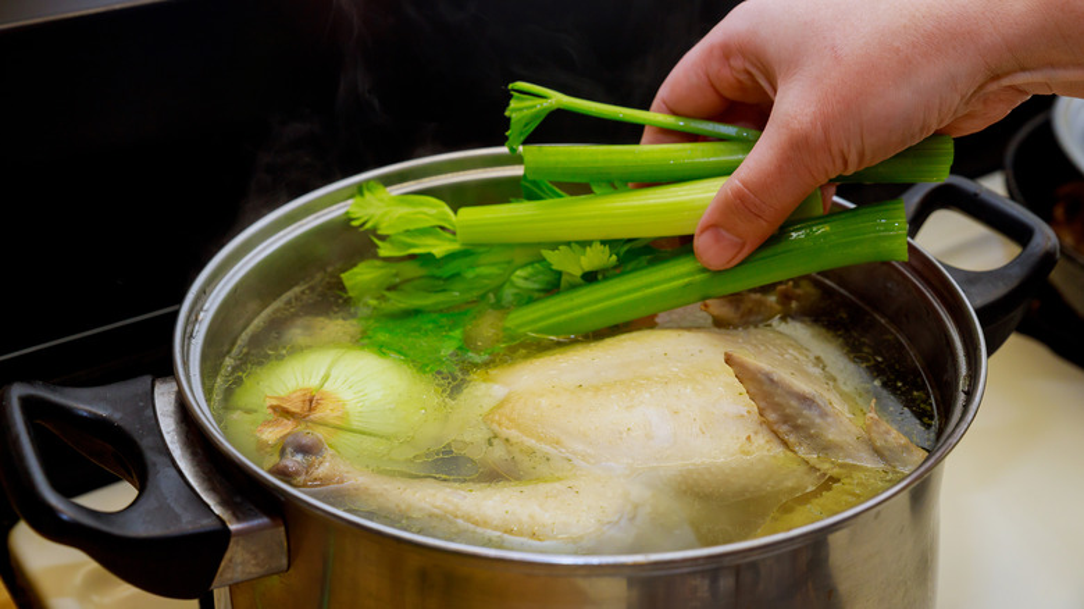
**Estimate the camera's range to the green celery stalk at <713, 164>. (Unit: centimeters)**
45.0 centimeters

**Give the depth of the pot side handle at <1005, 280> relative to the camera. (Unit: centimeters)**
43.1 centimeters

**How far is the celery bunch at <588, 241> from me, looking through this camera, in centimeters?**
45.9 centimeters

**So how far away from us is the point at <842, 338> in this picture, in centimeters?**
47.5 centimeters

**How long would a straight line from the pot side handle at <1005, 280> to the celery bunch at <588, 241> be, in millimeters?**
141 millimeters

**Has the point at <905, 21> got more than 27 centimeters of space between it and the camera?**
Yes

